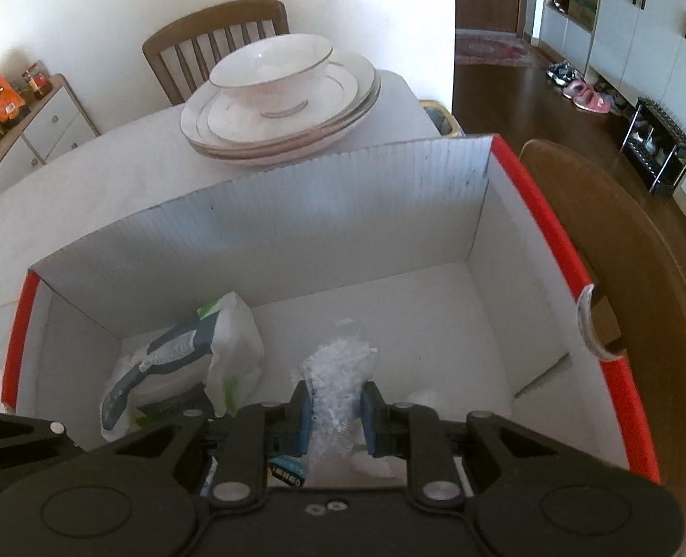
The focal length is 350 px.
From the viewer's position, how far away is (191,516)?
0.140ft

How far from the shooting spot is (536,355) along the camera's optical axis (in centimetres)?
15.1

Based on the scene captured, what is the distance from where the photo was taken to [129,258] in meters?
0.178

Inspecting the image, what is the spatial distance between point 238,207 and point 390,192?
76mm

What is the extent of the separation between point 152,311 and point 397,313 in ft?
0.555

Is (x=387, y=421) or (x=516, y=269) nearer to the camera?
(x=387, y=421)

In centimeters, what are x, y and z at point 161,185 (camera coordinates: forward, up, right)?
(34.4, 10.5, -19.7)

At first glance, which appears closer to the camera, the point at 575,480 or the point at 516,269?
the point at 575,480

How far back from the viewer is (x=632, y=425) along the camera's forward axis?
0.082m

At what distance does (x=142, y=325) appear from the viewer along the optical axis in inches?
9.26

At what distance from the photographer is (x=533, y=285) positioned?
146 mm

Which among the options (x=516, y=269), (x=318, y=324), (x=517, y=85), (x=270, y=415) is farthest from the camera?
(x=517, y=85)

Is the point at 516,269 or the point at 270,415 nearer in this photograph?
the point at 270,415

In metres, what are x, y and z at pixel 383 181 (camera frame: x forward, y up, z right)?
(0.171, 0.048, 0.020)

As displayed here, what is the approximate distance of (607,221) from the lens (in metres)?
0.236

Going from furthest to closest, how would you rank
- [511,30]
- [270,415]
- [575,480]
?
[511,30] > [270,415] > [575,480]

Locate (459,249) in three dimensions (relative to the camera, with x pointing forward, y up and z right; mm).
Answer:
(227, 20, 77)

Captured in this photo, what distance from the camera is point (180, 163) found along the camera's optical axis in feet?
1.179

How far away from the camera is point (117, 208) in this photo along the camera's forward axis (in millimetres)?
340

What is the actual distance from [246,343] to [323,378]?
65 mm

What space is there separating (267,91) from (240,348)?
216 mm

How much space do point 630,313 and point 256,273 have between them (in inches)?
11.60

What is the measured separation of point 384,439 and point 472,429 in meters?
0.026
